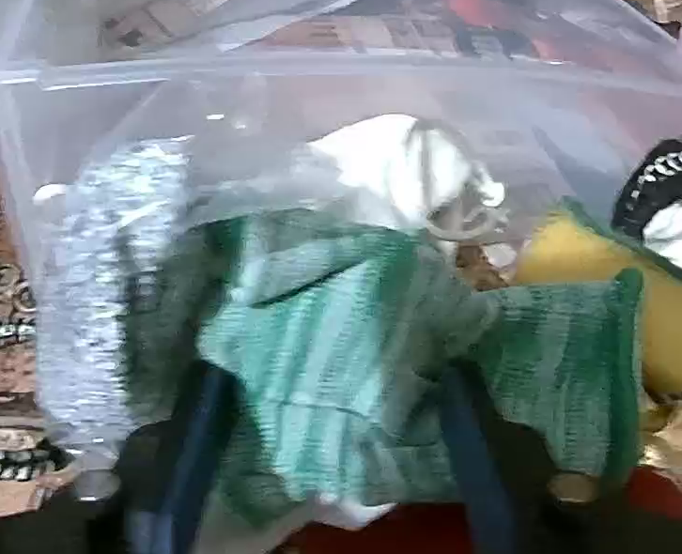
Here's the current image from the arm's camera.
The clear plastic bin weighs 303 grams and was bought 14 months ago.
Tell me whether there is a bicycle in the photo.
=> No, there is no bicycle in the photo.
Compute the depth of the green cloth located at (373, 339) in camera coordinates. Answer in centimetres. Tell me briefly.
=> 10.1 centimetres.
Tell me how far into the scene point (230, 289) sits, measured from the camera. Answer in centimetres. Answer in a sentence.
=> It's 10.1 centimetres away.
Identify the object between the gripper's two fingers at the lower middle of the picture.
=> It is a green striped knitted cloth item.
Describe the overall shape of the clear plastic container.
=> Rectangular, like an open box
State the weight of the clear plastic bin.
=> 303 grams
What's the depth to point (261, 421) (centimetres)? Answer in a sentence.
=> It's about 10.2 centimetres away.
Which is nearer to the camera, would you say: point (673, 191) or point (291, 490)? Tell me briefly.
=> Point (291, 490), I think.
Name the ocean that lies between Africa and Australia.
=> The Indian Ocean lies between Africa and Australia.
